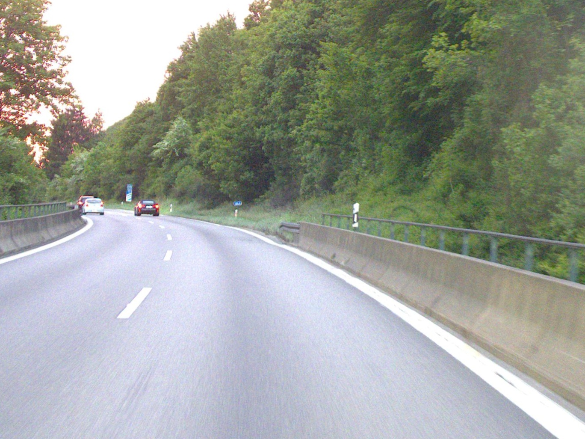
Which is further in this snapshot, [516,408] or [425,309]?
[425,309]

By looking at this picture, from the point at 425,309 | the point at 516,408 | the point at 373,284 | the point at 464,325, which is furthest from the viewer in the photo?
the point at 373,284

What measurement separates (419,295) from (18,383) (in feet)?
35.4

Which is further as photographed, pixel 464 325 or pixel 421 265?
pixel 421 265

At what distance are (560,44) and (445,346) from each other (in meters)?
32.6

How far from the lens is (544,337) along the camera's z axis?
13541mm

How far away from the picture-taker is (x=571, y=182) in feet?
148

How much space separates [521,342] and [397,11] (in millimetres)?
52411

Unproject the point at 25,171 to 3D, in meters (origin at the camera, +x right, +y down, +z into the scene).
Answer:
(-14.42, -2.57, 79.22)

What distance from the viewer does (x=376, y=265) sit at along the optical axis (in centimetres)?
2939

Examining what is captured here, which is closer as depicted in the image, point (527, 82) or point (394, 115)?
point (527, 82)

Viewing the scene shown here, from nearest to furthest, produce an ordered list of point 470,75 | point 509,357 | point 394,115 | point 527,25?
point 509,357
point 527,25
point 470,75
point 394,115

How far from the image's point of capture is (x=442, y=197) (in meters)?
54.9

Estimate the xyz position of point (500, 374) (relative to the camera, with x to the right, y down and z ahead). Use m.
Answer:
(1.83, 1.36, 12.97)

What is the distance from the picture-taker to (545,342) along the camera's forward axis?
1343 cm

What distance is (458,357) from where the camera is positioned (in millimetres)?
14274

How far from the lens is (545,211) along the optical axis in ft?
143

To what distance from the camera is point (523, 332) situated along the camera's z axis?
1440 cm

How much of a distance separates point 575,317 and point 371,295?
35.6 feet

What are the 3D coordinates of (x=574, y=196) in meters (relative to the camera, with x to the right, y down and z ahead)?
(7.55, -0.60, 39.27)

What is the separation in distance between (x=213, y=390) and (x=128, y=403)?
0.96 meters

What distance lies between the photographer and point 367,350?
14.8 metres

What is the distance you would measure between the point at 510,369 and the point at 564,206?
2594cm
